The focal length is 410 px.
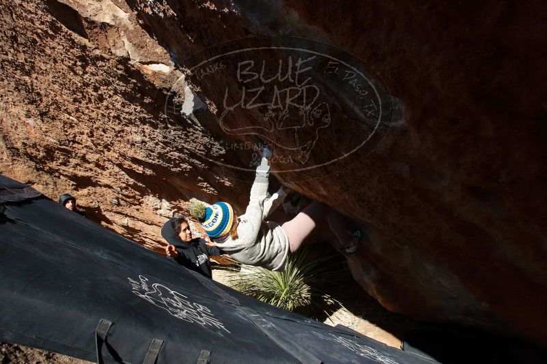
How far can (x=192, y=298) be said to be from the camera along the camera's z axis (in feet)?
6.65

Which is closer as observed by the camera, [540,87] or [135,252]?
[540,87]

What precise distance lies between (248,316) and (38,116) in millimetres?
2610

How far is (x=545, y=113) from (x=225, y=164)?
89.5 inches

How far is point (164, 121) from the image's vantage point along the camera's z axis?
2.98 metres

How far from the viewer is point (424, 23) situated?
1.48 m

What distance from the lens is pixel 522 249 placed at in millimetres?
2117

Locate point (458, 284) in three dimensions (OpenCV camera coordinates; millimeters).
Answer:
(1287, 714, 2828)

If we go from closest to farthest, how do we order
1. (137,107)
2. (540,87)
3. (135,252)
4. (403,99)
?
(540,87)
(403,99)
(135,252)
(137,107)

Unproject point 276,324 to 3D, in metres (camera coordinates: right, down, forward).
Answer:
(0.02, 0.79, 2.25)

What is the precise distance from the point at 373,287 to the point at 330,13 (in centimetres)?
272

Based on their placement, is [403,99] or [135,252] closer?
[403,99]

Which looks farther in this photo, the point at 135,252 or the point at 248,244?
the point at 248,244

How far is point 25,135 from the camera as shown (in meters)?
3.69

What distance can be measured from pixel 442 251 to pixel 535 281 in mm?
507

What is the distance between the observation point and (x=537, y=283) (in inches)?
89.0

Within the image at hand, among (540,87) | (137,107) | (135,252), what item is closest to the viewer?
(540,87)

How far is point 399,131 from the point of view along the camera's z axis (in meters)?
1.93

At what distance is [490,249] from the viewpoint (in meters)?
2.25

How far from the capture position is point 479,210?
207cm

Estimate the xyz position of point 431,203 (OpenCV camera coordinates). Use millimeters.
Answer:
(866, 118, 2223)

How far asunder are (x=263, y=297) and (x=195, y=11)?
10.8 feet

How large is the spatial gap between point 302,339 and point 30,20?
2.60 m
